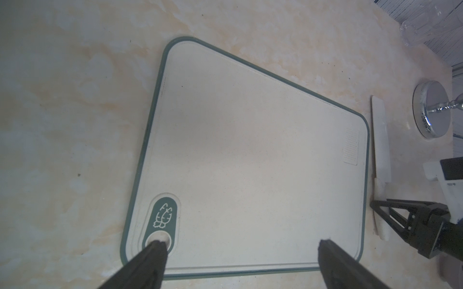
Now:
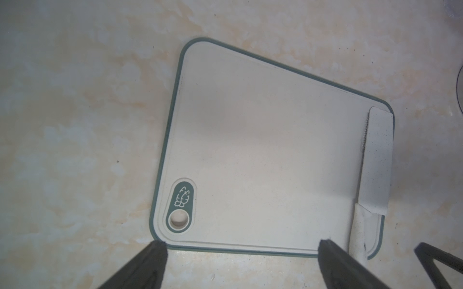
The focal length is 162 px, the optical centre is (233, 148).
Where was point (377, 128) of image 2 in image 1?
[355, 139]
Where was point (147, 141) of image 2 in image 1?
[120, 150]
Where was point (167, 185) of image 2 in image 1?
[145, 202]
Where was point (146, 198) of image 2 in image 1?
[116, 219]
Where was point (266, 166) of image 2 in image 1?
[256, 177]
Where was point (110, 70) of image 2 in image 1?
[74, 63]
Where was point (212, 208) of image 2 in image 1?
[197, 226]
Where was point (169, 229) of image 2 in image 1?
hidden
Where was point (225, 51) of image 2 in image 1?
[213, 54]
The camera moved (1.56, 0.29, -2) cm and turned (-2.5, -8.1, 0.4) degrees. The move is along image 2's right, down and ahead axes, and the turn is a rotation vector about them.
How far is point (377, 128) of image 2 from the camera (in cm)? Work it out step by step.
In image 1: (355, 139)
Lens distortion: small
Without the rotation = (355, 139) rotated by (2.5, 8.1, -0.4) degrees = (396, 129)
Shift in x = 396 - 377 = 19 px
Pixels from centre = 396 - 233 = 163 px
Depth = (focal length * move right - pixels from centre * move ahead) / shift = (162 * 1.56 - 163 * (-2)) / 19 = (252.72 - (-326)) / 19 = 578.72 / 19 = 30.5 cm
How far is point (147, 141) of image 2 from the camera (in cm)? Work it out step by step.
In image 1: (120, 150)
Lens distortion: small
Without the rotation = (120, 150) rotated by (2.5, 8.1, -0.4) degrees = (151, 144)
Shift in x = 151 - 147 = 4 px, too small to triangulate
Estimated depth: about 21.6 cm
